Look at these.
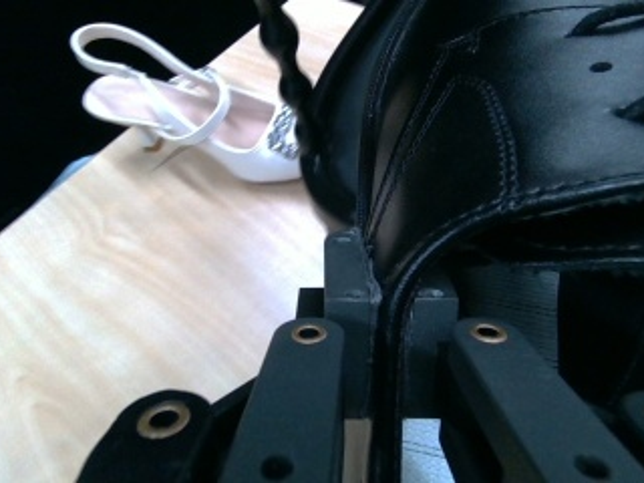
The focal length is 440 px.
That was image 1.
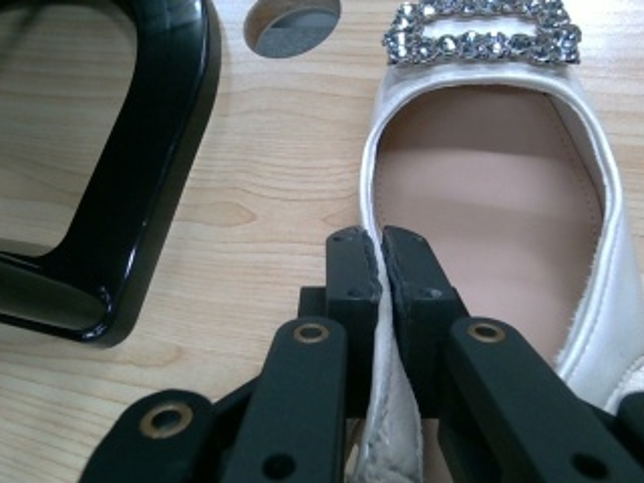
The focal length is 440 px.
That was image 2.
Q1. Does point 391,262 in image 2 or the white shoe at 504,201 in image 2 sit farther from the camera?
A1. the white shoe at 504,201 in image 2

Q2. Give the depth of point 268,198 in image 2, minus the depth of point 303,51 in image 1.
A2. -27.9 centimeters

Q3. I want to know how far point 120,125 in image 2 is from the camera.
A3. about 19.9 centimeters

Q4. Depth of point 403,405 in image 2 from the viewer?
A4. about 8.2 centimeters

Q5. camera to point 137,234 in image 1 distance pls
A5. about 37.4 centimeters

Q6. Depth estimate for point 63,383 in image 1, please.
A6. about 31.5 centimeters

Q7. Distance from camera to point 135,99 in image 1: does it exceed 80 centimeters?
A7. no

